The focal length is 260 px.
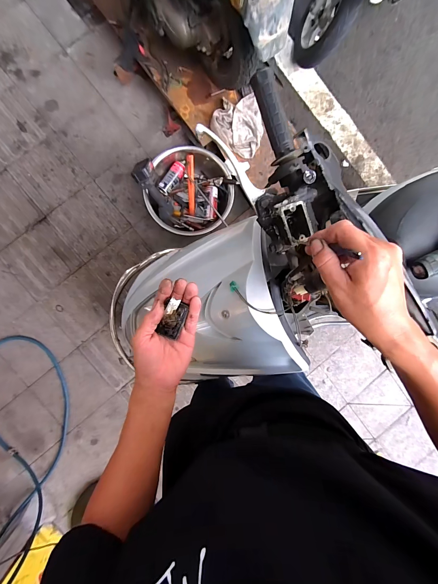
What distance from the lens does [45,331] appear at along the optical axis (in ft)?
4.037

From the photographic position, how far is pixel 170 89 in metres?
1.174

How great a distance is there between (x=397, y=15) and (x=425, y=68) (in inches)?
12.00

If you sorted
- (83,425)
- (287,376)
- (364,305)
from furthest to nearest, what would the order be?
1. (83,425)
2. (287,376)
3. (364,305)

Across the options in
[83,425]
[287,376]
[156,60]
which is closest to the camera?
[287,376]

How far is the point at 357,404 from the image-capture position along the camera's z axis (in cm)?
143.8

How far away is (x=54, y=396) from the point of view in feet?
4.125

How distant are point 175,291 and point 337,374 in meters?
1.325

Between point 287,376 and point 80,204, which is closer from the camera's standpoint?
point 287,376

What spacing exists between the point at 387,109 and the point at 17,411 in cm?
244.4

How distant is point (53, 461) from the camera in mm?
1255

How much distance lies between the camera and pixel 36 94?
1261 mm

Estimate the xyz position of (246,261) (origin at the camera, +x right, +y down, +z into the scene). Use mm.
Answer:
(56, -61, 532)

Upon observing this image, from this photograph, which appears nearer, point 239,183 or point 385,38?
point 239,183

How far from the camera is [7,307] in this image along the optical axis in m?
1.248

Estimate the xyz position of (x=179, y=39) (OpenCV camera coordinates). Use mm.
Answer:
(-144, -932, 965)

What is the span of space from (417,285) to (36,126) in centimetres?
177.8

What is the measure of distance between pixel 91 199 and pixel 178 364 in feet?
4.029

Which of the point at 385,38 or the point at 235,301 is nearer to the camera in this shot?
the point at 235,301

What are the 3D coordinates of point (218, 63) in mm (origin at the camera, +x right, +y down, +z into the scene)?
(-1, -941, 1079)

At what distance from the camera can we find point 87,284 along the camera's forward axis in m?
1.284

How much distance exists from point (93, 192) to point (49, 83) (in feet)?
1.820

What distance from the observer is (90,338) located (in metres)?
1.290
